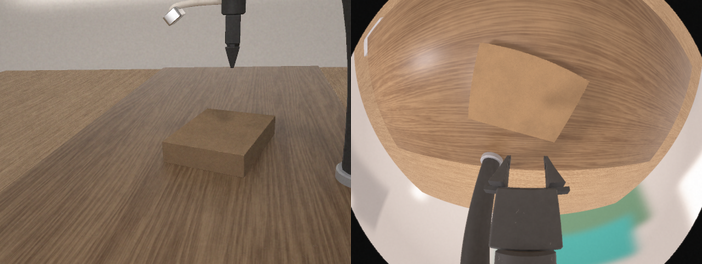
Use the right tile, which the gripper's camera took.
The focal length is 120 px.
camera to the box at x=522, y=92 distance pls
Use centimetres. About 24 cm.
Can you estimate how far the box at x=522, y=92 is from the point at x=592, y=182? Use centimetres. About 259 cm.
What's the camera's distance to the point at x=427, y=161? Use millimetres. Estimated at 1800 mm.
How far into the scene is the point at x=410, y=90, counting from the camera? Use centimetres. 26 cm, roughly.
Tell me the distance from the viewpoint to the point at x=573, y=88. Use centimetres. Close to 23 cm.
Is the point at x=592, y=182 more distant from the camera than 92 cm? Yes
